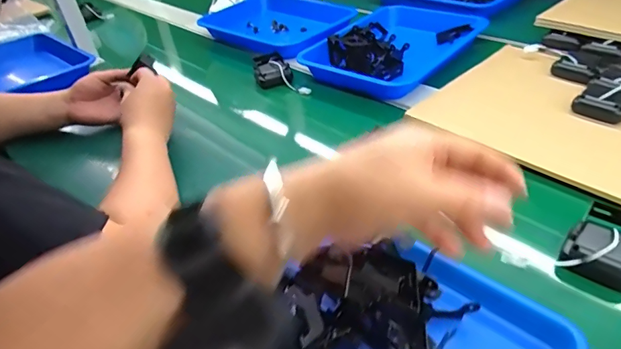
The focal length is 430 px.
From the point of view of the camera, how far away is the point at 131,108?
63.2cm

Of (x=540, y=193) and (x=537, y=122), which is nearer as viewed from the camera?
(x=540, y=193)

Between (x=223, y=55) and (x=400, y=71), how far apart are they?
68.7cm

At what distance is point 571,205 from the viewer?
1.639 feet

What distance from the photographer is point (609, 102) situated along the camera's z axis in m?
0.63

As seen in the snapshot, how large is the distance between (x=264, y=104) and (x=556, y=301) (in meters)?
1.18

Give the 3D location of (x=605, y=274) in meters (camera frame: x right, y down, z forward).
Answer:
(0.301, 0.102, 0.447)

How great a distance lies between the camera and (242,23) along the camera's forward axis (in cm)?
121.3

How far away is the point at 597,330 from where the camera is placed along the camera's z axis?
1.446 feet

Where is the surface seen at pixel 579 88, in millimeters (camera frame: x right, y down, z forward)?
(445, -142, 719)

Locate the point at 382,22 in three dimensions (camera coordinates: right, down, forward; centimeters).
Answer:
(16.8, -35.5, 100.8)

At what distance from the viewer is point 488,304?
0.44 metres

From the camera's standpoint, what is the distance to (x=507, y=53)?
0.83 metres

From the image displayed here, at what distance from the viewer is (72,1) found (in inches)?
39.32

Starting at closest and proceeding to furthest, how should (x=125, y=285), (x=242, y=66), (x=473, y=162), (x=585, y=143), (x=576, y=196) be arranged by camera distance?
(x=125, y=285) → (x=473, y=162) → (x=576, y=196) → (x=585, y=143) → (x=242, y=66)

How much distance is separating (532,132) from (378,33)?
45.2cm

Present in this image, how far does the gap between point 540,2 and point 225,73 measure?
93.3 cm

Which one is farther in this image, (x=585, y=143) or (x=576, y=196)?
(x=585, y=143)

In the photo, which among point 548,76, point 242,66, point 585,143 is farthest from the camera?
point 242,66

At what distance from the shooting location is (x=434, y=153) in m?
0.25

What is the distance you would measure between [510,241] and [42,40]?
1324 millimetres

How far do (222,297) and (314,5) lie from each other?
1240mm

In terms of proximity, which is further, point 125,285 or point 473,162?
point 473,162
